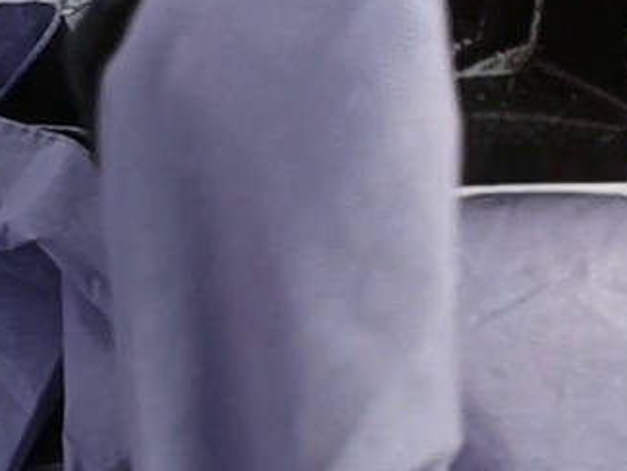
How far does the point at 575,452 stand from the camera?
0.072 meters

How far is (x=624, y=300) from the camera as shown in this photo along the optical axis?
0.073 m

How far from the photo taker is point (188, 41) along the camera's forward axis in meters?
0.039

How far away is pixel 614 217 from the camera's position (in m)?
0.074

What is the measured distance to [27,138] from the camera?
105 millimetres

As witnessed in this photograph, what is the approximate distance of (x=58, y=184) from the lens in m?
0.098
